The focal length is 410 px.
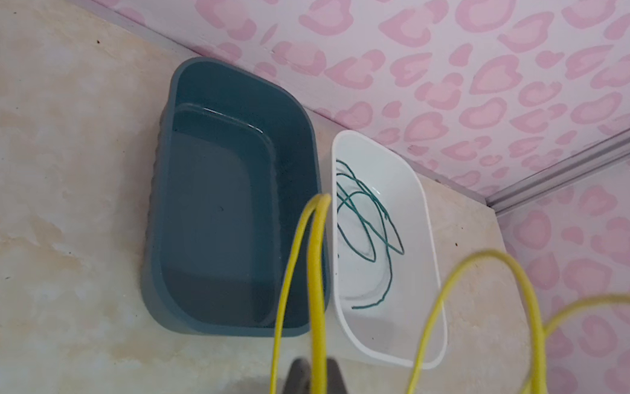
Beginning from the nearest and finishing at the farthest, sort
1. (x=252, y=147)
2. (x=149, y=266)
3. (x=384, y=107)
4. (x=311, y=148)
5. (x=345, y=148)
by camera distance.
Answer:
(x=149, y=266)
(x=311, y=148)
(x=252, y=147)
(x=345, y=148)
(x=384, y=107)

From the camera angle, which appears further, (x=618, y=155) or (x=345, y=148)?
(x=618, y=155)

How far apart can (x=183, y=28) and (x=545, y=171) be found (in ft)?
2.255

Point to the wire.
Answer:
(315, 278)

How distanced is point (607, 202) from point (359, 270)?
0.508 metres

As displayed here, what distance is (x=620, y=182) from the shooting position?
708 mm

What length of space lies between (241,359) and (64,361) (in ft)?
0.453

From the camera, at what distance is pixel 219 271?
387mm

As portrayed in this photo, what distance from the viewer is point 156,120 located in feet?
1.333

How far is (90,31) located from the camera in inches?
15.55

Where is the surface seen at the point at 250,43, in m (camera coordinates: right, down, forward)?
(-0.082, -0.182, 0.495)

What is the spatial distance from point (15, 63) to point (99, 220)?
15.0 cm

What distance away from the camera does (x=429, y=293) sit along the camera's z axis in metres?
0.493

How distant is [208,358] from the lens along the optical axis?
0.356 m

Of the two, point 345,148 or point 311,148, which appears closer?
point 311,148

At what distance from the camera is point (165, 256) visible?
0.359 meters

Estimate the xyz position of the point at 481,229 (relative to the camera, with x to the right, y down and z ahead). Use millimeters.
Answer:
(301, 52, 753)

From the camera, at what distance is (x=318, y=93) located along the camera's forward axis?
57.6cm
